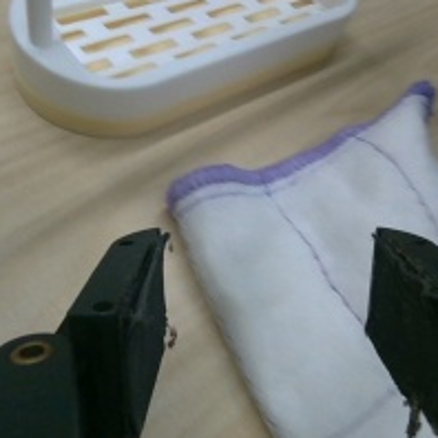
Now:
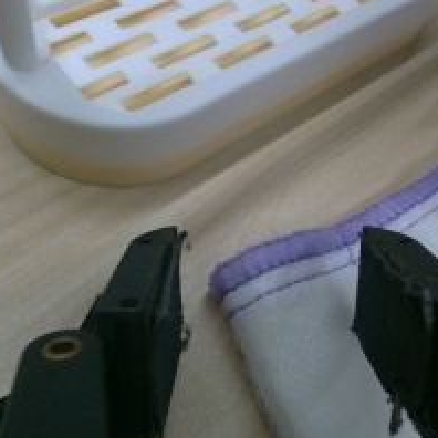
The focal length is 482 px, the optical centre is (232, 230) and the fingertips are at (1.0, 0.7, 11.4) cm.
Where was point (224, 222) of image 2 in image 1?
[177, 166]
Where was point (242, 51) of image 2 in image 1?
[195, 51]
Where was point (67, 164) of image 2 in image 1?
[65, 117]
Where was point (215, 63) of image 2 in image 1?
[175, 57]
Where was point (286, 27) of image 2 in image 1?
[228, 38]
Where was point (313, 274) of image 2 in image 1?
[238, 192]
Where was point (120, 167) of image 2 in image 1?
[104, 120]
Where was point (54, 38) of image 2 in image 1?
[59, 31]
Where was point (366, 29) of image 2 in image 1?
[287, 41]
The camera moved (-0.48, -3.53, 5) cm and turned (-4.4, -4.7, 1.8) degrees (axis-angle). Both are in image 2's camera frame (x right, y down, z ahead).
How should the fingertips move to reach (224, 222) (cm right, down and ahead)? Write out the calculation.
Same point in image 1: (177, 166)
Lens distortion: small
Without the rotation = (177, 166) rotated by (4.4, 4.7, -1.8) degrees = (214, 130)
Shift in y = 130 - 222 = -92 px
Pixels from centre = 130 - 230 = -100 px
Depth = (focal length * move down - pixels from centre * move ahead) / shift = (482 * (-3.53) - (-100) * 5) / (-92) = (-1701.46 - (-500)) / (-92) = -1201.46 / (-92) = 13.1 cm
Right of the camera = (x - centre x) * depth / focal length = (224 - 232) * 13.1 / 482 = -0.2 cm
Down from the camera = (y - centre y) * depth / focal length = (222 - 230) * 13.1 / 482 = -0.2 cm
Offset = (right, down, depth) - fingertips = (-0.2, -0.2, 13.1) - (1.0, 0.7, 11.4) = (-1.2, -0.9, 1.7) cm
Is that point where the fingertips would close? no
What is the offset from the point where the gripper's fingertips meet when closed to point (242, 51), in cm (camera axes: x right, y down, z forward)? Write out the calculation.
Same point in image 1: (195, 51)
Lens distortion: small
Without the rotation = (195, 51) rotated by (4.4, 4.7, -1.8) degrees = (228, 9)
Shift in y = 9 - 51 = -42 px
Pixels from centre = 9 - 230 = -221 px
Depth = (focal length * move down - pixels from centre * move ahead) / shift = (482 * (-3.53) - (-221) * 5) / (-42) = (-1701.46 - (-1105)) / (-42) = -596.46 / (-42) = 14.2 cm
Right of the camera = (x - centre x) * depth / focal length = (242 - 232) * 14.2 / 482 = 0.3 cm
Down from the camera = (y - centre y) * depth / focal length = (51 - 230) * 14.2 / 482 = -5.3 cm
Offset = (right, down, depth) - fingertips = (0.3, -5.3, 14.2) - (1.0, 0.7, 11.4) = (-0.7, -6.0, 2.8) cm
Is that point where the fingertips would close? no
